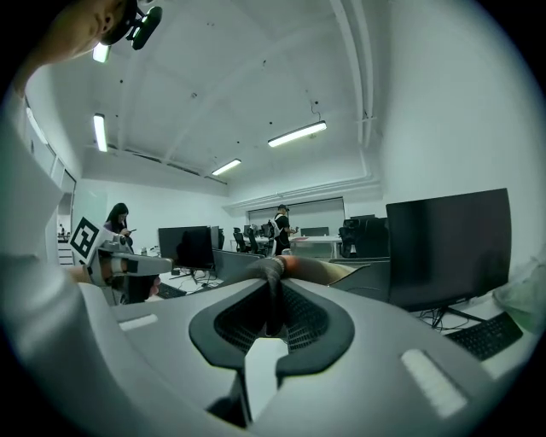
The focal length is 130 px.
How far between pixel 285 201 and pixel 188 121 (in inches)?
127.86

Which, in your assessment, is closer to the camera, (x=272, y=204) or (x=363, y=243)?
(x=363, y=243)

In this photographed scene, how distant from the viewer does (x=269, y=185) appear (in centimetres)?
414.2

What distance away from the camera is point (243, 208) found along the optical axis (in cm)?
499.4

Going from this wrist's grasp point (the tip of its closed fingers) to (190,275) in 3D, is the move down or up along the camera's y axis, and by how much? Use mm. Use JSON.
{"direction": "down", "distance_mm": 499}

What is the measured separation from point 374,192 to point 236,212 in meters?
4.783

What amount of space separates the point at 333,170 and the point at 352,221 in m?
1.511

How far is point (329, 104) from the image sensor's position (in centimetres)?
191.0

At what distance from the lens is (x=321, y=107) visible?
6.640 ft

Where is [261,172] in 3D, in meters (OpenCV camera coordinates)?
(-0.435, -1.500, 4.321)

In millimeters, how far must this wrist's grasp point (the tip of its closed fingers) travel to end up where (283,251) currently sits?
797

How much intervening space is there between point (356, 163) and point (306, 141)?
4.545ft

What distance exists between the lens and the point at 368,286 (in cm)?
40.4

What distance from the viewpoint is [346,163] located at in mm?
2826

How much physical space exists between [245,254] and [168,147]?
4063 mm

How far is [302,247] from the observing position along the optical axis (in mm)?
3572

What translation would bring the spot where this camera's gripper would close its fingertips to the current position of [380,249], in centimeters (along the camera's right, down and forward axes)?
(95.6, 24.8, 81.4)

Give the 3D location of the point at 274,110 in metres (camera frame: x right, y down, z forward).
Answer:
(0.007, -2.137, 2.166)

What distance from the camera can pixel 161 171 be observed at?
3.125 meters

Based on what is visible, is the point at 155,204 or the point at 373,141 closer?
the point at 373,141

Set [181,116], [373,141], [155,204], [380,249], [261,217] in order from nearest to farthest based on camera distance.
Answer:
1. [380,249]
2. [181,116]
3. [373,141]
4. [155,204]
5. [261,217]

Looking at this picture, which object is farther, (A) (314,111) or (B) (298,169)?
(B) (298,169)

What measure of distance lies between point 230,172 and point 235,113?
8.894 ft

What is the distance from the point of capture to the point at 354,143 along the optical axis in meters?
2.672

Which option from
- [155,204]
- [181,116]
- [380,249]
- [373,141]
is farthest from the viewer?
[155,204]

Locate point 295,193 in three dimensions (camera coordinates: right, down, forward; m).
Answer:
(0.601, -0.623, 3.481)

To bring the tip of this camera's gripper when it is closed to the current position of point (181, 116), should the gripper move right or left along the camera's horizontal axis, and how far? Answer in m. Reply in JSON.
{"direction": "left", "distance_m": 1.954}
